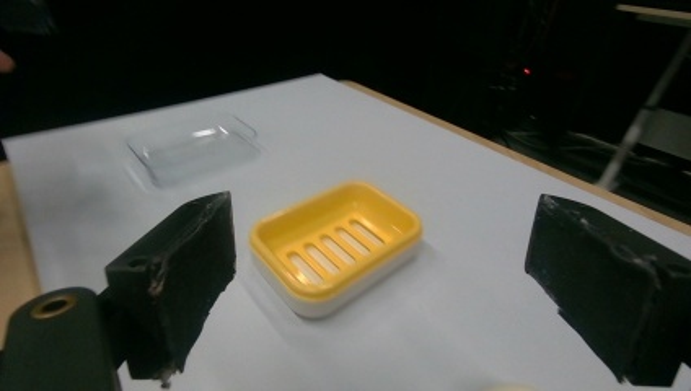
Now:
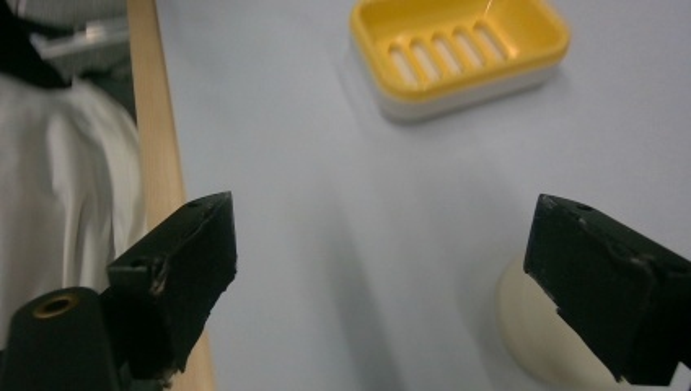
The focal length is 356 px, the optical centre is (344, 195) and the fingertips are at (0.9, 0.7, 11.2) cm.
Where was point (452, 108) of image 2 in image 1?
[358, 294]
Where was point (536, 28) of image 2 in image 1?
[397, 216]
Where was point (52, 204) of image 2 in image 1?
out of view
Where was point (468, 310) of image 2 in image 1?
out of view
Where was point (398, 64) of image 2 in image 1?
[300, 267]
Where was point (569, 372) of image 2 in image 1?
out of view
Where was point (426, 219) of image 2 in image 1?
out of view
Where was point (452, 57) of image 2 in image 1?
[343, 251]
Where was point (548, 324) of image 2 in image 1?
out of view
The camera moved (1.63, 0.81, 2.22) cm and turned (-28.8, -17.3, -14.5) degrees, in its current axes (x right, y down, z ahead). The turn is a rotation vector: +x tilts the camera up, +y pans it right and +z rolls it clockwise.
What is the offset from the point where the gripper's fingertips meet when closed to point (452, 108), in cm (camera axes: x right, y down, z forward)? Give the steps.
In image 1: (358, 294)
Lens distortion: small
Corrected for the turn = (358, 294) rotated by (28.8, 17.3, 14.5) degrees = (467, 127)
Disparity in y = 127 - 108 = 19 px
Pixels from centre = 127 - 195 = -68 px
Depth = (focal length · move down - pixels from centre · move ahead) / disparity = (356 · 0.81 - (-68) · 2.22) / 19 = (288.36 - (-150.96)) / 19 = 439.32 / 19 = 23.1 cm
Right of the camera = (x - centre x) · depth / focal length = (452 - 344) · 23.1 / 356 = 7.0 cm
Down from the camera = (y - centre y) · depth / focal length = (108 - 195) · 23.1 / 356 = -5.6 cm
From the fingertips = (right, down, depth) - fingertips = (7.0, -5.6, 23.1) - (0.9, 0.7, 11.2) = (6.1, -6.3, 11.9) cm
Between the fingers? no
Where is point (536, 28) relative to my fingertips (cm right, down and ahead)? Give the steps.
In image 1: (397, 216)
Lens distortion: small, but the shift is too small to rely on once the turn is undone
Estimated depth ≈ 24.2 cm
Right of the camera ≈ 13.2 cm
Down from the camera ≈ -11.5 cm
From the fingertips = (right, down, depth) - fingertips = (13.2, -11.5, 24.2) - (0.9, 0.7, 11.2) = (12.3, -12.2, 13.0) cm
Between the fingers? no
